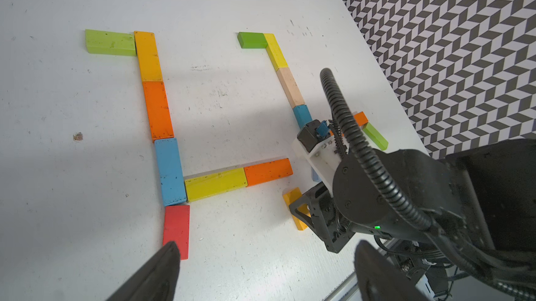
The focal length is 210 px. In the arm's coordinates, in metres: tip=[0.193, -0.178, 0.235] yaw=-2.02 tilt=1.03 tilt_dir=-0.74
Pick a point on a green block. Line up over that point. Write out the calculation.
Green block: at (103, 42)
Where the gripper would land: (185, 246)
Error right in the image ≈ -0.159 m
Error up in the image ≈ 0.252 m
Image right, in the arm's axes = (cos(yaw), sin(yaw)) = (cos(-2.02), sin(-2.02)) = (-0.434, -0.901)
Image up, in the arm's axes = (-sin(yaw), cos(yaw)) = (0.901, -0.434)
Move = error right × image right + error up × image up = -0.159 × (-0.434, -0.901) + 0.252 × (0.901, -0.434) = (0.296, 0.034) m
New position = tip + move = (0.193, -0.178) + (0.296, 0.034) = (0.489, -0.144) m
Distance to move = √(0.296² + 0.034²) = 0.298 m
Already lined up (within 0.02 m)? 0.298 ≥ 0.02, so no
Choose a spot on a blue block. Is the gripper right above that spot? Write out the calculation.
Blue block: at (167, 148)
Where the gripper would land: (185, 246)
Error right in the image ≈ -0.043 m
Error up in the image ≈ 0.115 m
Image right, in the arm's axes = (cos(yaw), sin(yaw)) = (cos(-2.02), sin(-2.02)) = (-0.434, -0.901)
Image up, in the arm's axes = (-sin(yaw), cos(yaw)) = (0.901, -0.434)
Move = error right × image right + error up × image up = -0.043 × (-0.434, -0.901) + 0.115 × (0.901, -0.434) = (0.122, -0.011) m
New position = tip + move = (0.193, -0.178) + (0.122, -0.011) = (0.315, -0.189) m
Distance to move = √(0.122² + (-0.011)²) = 0.122 m
Lined up (within 0.02 m)? 0.122 ≥ 0.02, so no
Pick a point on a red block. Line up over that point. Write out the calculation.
Red block: at (175, 232)
Where the gripper would land: (185, 246)
Error right in the image ≈ -0.015 m
Error up in the image ≈ 0.015 m
Image right, in the arm's axes = (cos(yaw), sin(yaw)) = (cos(-2.02), sin(-2.02)) = (-0.434, -0.901)
Image up, in the arm's axes = (-sin(yaw), cos(yaw)) = (0.901, -0.434)
Move = error right × image right + error up × image up = -0.015 × (-0.434, -0.901) + 0.015 × (0.901, -0.434) = (0.020, 0.007) m
New position = tip + move = (0.193, -0.178) + (0.020, 0.007) = (0.213, -0.171) m
Distance to move = √(0.020² + 0.007²) = 0.021 m
Already lined up (within 0.02 m)? 0.021 ≥ 0.02, so no
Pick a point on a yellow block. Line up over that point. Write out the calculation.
Yellow block: at (210, 184)
Where the gripper would land: (185, 246)
Error right in the image ≈ 0.023 m
Error up in the image ≈ 0.073 m
Image right, in the arm's axes = (cos(yaw), sin(yaw)) = (cos(-2.02), sin(-2.02)) = (-0.434, -0.901)
Image up, in the arm's axes = (-sin(yaw), cos(yaw)) = (0.901, -0.434)
Move = error right × image right + error up × image up = 0.023 × (-0.434, -0.901) + 0.073 × (0.901, -0.434) = (0.056, -0.052) m
New position = tip + move = (0.193, -0.178) + (0.056, -0.052) = (0.249, -0.230) m
Distance to move = √(0.056² + (-0.052)²) = 0.076 m
Already lined up (within 0.02 m)? 0.076 ≥ 0.02, so no
